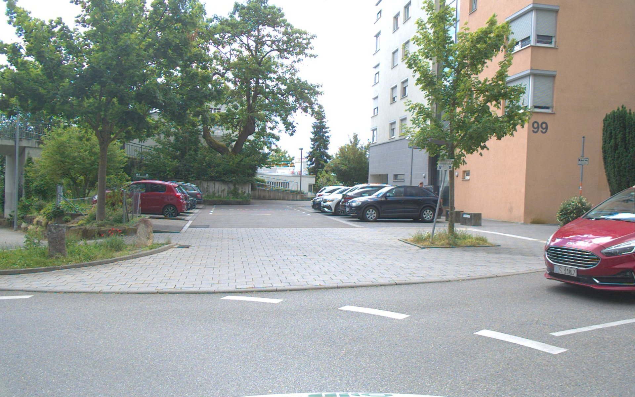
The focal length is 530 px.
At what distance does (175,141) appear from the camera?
4135cm

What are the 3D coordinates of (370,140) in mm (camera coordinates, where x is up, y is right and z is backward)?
(5127, 4715, -52367)

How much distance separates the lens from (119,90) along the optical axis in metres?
15.8

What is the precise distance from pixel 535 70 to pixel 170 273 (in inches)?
751

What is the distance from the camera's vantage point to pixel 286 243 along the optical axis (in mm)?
14787

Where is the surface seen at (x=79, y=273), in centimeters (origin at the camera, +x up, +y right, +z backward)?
(-151, -496, -1088)

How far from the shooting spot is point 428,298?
25.9ft

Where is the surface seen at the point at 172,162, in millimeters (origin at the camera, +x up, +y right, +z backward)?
(2366, -11499, -40767)

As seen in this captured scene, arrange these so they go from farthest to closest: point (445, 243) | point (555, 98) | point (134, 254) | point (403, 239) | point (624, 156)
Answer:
point (555, 98) > point (624, 156) > point (403, 239) > point (445, 243) > point (134, 254)

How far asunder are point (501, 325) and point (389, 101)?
38.5 meters

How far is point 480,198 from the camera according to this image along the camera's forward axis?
2758 cm

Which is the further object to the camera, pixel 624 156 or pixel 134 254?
pixel 624 156

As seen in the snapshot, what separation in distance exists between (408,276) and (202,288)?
361cm

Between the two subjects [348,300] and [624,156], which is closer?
[348,300]

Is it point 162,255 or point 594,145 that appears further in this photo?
point 594,145

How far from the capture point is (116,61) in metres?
14.6

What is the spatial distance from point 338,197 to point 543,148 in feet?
33.2

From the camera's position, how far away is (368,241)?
1523 centimetres

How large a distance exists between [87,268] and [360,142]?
1731 inches

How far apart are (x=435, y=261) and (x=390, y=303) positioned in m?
3.99

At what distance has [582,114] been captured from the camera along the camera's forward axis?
23844mm

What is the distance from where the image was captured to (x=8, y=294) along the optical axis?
8.91 meters

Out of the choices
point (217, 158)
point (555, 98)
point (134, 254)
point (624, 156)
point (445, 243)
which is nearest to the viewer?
point (134, 254)
